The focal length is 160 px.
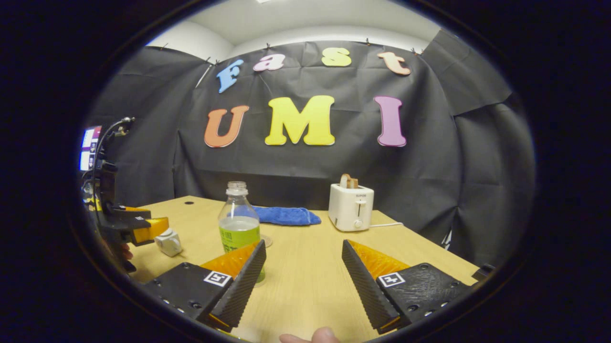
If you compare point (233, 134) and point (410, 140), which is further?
point (233, 134)

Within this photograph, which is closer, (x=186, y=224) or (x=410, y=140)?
(x=186, y=224)

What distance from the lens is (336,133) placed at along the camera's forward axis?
2.269 ft

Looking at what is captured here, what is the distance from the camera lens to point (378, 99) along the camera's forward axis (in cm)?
64.1

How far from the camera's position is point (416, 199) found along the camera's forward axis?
24.47 inches

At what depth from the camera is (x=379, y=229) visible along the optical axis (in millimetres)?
482

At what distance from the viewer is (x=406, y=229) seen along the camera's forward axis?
45.5 centimetres

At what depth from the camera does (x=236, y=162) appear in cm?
75.2

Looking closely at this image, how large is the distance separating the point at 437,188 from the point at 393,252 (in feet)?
1.82

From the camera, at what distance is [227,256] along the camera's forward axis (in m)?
0.10

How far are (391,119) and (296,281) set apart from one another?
0.81 meters

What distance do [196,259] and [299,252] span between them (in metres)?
0.26

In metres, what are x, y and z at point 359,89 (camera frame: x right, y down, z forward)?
(0.290, -0.539, 0.684)

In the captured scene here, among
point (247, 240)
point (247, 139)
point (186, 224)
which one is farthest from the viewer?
point (247, 139)

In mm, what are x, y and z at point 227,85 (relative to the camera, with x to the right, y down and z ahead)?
(-584, -757, 828)

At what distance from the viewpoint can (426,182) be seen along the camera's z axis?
23.66 inches

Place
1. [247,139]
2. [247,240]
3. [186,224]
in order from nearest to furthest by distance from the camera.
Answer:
[247,240] → [186,224] → [247,139]

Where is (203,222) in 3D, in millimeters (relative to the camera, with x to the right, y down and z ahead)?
(-384, 198, 448)

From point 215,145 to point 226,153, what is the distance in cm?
11.8

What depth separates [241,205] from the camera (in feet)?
0.64

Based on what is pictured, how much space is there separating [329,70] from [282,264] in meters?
1.08

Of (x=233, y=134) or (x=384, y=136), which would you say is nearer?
(x=384, y=136)

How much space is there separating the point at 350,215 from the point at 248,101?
2.874 ft
